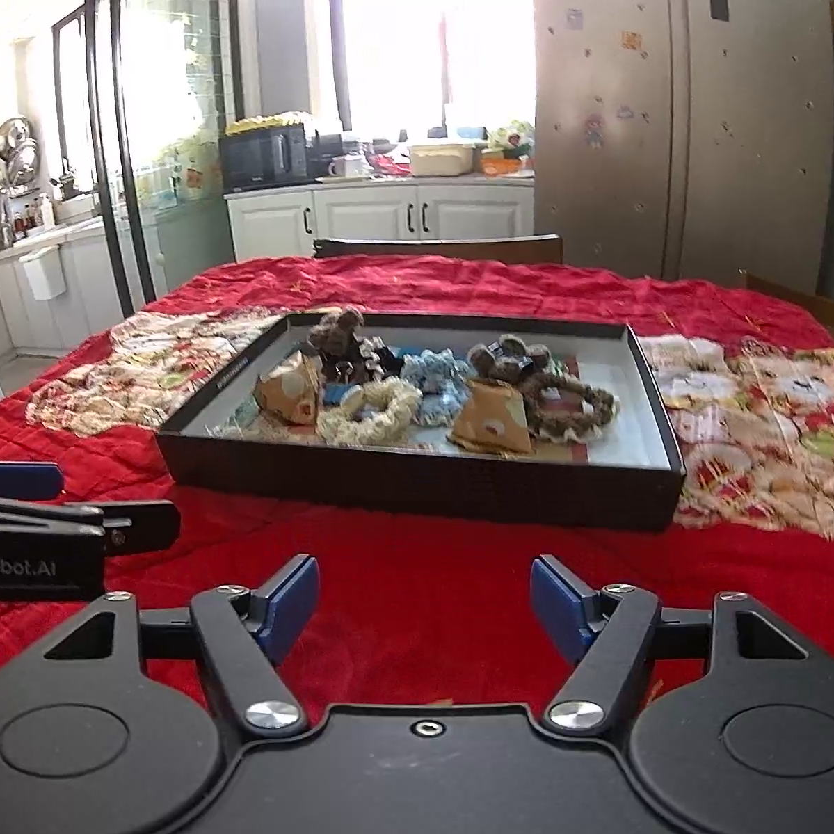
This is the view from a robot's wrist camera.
Toward which side of the frame must the shallow black-rimmed cardboard tray at pixel (629, 481) be moved to get to the red quilted bear-print cloth at pixel (423, 613)? Say left or right.
left
On screen, is the red quilted bear-print cloth at pixel (423, 613) positioned down or up compared with the tan foil snack packet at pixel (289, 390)?
down
Does the tan foil snack packet measure wider than 0.02 meters? (yes/no)
yes
